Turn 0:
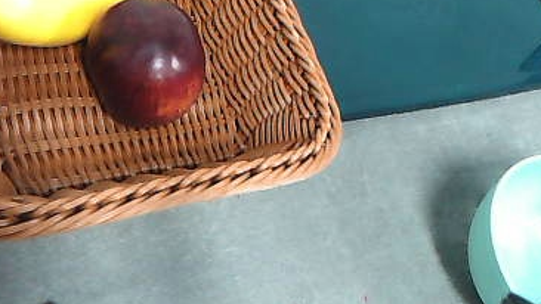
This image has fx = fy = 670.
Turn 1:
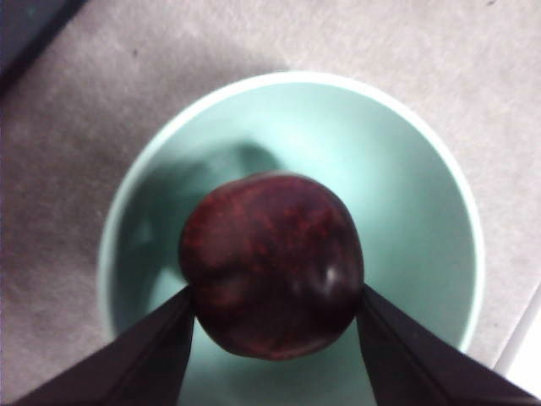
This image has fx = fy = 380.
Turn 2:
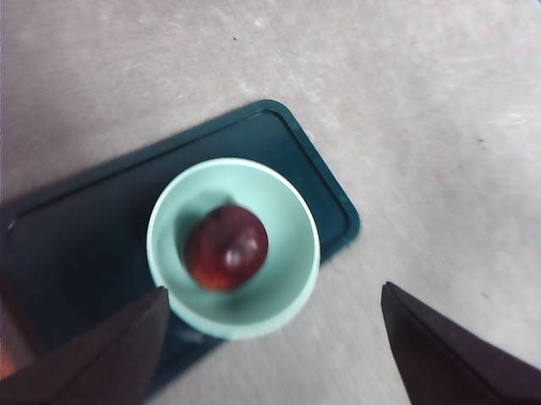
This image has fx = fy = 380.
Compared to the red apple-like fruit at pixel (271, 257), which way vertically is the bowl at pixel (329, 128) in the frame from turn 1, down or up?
up
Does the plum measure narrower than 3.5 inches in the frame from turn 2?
Yes.
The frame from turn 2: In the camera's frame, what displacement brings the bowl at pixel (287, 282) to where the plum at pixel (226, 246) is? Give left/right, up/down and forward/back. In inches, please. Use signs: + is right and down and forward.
(-1.7, -1.2, -0.9)
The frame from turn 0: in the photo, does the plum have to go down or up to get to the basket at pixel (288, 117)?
down
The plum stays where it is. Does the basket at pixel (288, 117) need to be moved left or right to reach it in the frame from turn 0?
left
